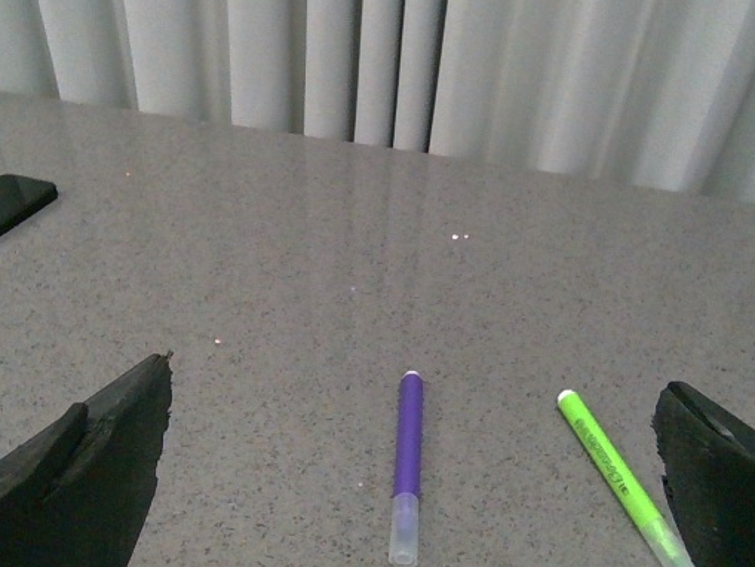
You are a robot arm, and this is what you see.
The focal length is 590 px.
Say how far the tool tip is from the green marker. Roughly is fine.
~292 mm.
